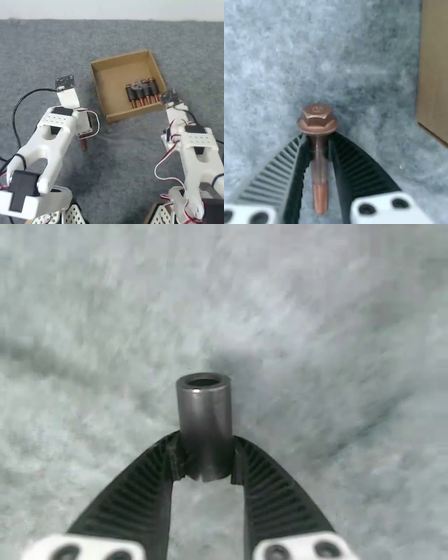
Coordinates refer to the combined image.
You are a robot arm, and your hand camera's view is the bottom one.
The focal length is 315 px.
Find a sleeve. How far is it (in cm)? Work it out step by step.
Pixel: (204, 416)
Endpoints: (202, 372), (208, 481)
Size in pixels = √((208 - 202)² + (481 - 372)²) = 109 px
Physical size ≈ 3.8 cm
Distance = focal length × physical size / size in pixels = 315 × 3.8 / 109 = 11.0 cm
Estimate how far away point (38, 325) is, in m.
0.112
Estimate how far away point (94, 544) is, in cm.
7.2
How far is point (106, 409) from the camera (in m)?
0.122
